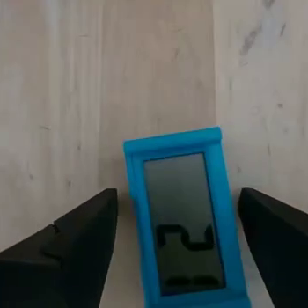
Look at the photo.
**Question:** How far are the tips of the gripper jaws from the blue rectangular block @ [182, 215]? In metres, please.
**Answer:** Approximately 0.012 meters

